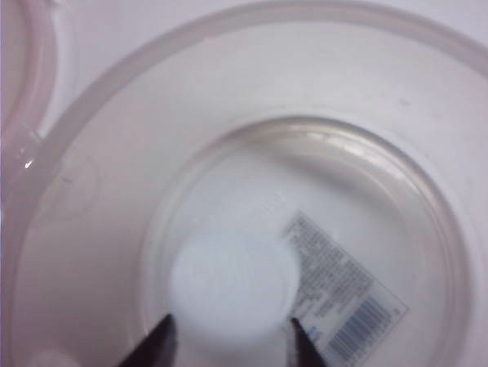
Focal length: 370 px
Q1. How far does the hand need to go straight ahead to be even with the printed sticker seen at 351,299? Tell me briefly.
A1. Looks like 1.7 inches.

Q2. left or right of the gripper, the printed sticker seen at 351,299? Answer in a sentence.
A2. I'd say right.

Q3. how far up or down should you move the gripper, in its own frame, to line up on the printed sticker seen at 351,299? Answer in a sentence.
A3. You'd move 1.7 inches down.

